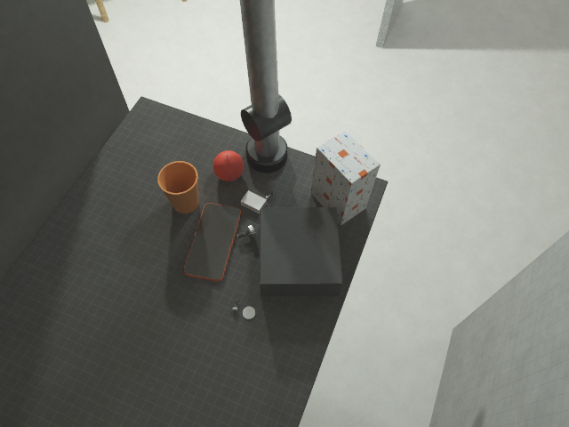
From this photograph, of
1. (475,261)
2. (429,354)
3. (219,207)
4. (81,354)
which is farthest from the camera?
(475,261)

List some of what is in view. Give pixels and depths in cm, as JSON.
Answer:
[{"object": "box", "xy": [343, 176], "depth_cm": 82.5}, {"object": "cup", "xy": [179, 182], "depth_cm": 95.2}]

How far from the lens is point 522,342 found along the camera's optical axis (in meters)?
0.951

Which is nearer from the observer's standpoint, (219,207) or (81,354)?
(81,354)

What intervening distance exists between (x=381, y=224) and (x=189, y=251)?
960mm

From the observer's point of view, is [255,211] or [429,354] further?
[429,354]

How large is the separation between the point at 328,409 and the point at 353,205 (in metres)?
0.771

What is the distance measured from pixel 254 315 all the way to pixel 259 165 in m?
0.310

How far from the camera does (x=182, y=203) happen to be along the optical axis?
2.986 ft

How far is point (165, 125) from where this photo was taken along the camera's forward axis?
1065mm

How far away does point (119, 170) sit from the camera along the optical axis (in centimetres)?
100.5

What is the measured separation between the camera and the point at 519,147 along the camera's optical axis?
1.890 m

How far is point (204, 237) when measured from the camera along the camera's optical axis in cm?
92.3

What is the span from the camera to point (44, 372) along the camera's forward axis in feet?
2.635

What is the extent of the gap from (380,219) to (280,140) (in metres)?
0.813

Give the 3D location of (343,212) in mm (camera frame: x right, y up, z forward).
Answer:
(112, 3, 903)

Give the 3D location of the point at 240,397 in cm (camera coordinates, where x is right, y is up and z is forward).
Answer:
(-7.3, -30.4, 79.0)

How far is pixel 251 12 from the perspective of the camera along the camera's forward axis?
698mm
